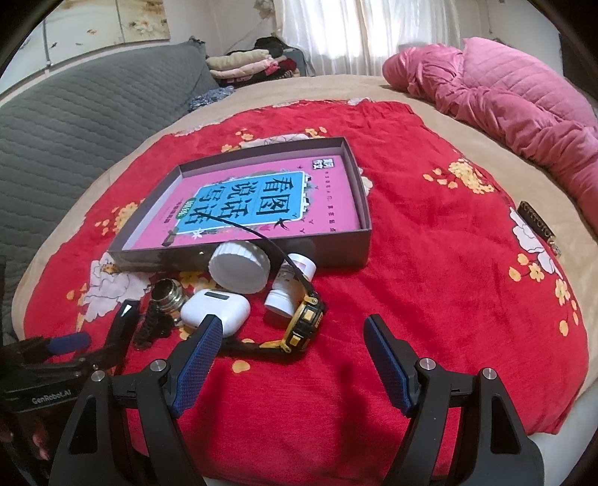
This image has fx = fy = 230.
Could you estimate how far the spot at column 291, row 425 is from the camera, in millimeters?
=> 109
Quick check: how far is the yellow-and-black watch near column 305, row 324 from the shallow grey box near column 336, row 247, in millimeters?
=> 72
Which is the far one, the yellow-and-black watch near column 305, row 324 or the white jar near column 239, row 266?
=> white jar
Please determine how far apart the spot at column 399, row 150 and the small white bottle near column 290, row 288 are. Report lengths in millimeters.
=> 321
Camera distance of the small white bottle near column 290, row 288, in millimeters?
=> 168
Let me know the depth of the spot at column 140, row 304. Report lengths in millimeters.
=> 194
